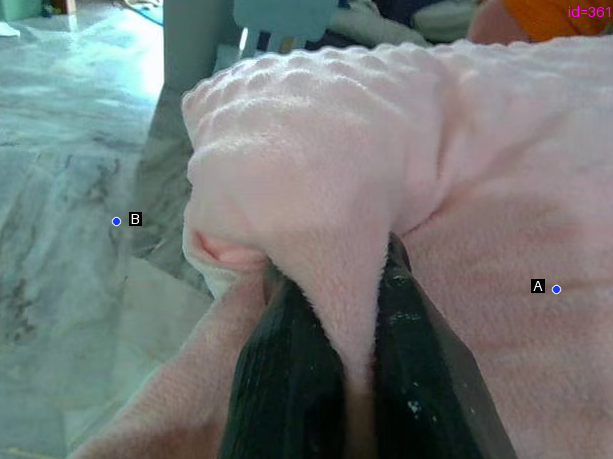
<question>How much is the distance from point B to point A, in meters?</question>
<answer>1.224</answer>
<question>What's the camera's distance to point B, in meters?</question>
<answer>1.159</answer>
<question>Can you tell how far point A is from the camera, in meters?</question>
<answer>0.088</answer>
